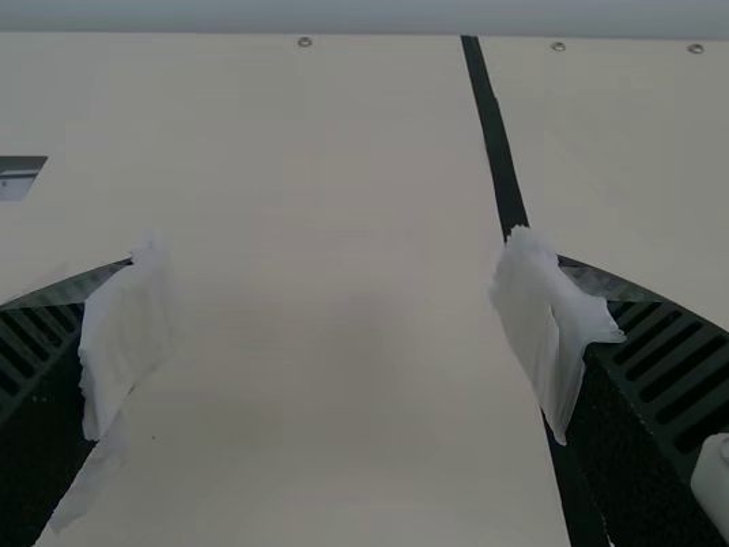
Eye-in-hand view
Range to the spot at [684, 12]?
Around 0.562 meters.
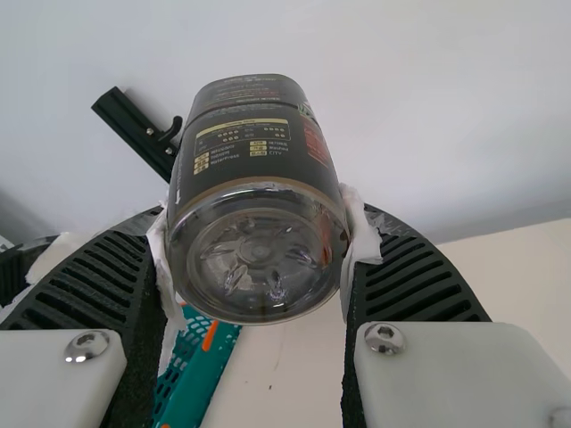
Range to the spot at [105, 321]?
Around 0.075 meters.
